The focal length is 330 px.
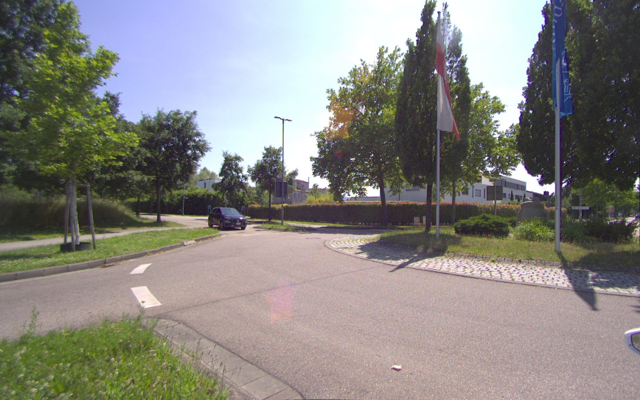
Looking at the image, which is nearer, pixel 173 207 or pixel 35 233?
pixel 35 233

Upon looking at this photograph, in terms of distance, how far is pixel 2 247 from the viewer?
36.6 feet

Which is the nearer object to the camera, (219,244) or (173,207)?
(219,244)

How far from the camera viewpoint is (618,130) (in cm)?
859

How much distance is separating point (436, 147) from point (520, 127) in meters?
6.32

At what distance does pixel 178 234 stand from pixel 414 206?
2888 centimetres

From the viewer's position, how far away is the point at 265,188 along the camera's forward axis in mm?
38284

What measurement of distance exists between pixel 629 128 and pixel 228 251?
11527 mm

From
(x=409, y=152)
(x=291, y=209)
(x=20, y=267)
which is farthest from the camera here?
(x=291, y=209)

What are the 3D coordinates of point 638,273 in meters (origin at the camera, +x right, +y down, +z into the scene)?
(6.40, 1.39, 6.65)

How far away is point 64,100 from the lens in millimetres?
9661

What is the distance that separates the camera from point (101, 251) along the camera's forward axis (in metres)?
9.28

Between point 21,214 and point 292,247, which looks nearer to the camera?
point 292,247

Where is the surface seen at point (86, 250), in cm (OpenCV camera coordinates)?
(-657, 128, 914)

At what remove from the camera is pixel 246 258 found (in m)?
8.88

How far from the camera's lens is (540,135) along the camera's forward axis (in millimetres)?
15582

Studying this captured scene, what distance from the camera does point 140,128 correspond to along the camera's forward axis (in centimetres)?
2692

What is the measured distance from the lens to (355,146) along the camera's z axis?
82.9 ft

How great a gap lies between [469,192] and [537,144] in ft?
140

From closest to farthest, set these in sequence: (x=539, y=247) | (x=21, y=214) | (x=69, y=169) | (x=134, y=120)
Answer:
(x=539, y=247), (x=69, y=169), (x=21, y=214), (x=134, y=120)

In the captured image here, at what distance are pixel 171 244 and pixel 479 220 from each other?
11.4 metres

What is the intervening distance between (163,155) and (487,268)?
2596 cm

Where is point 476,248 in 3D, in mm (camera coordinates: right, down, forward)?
(4307, 1244, 9165)
